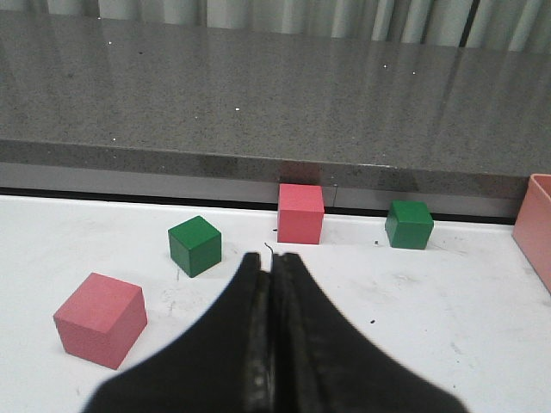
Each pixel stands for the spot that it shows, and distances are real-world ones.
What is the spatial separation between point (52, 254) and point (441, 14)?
1.050 metres

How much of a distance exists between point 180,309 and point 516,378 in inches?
14.58

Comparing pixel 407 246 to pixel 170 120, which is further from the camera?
pixel 170 120

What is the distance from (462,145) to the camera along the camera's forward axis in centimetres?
66.3

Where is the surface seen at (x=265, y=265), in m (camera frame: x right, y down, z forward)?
(-0.014, 0.103, 0.555)

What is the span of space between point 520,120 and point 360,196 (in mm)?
355

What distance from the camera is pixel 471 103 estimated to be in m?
0.808

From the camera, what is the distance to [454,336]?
484 millimetres

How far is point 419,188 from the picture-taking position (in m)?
0.621

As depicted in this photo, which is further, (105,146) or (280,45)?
(280,45)

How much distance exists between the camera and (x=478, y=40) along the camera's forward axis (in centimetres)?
113.0

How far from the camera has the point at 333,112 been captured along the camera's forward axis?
2.400 feet

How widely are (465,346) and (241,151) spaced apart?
371 millimetres

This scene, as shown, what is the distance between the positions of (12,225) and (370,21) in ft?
3.108

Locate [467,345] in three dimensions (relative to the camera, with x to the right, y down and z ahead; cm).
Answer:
(21.4, 17.7, 47.6)

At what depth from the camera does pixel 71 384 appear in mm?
408

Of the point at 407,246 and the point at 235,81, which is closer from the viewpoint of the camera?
the point at 407,246

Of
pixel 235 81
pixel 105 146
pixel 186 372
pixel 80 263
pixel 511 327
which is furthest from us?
pixel 235 81

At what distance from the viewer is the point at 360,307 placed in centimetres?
50.9

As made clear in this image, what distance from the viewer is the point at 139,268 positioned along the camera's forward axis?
1.753 ft

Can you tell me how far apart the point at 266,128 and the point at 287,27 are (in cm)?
56.2

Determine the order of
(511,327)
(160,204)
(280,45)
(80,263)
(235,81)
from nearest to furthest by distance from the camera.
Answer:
1. (511,327)
2. (80,263)
3. (160,204)
4. (235,81)
5. (280,45)

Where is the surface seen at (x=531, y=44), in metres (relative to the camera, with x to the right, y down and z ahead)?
(0.690, -0.387, 1.150)
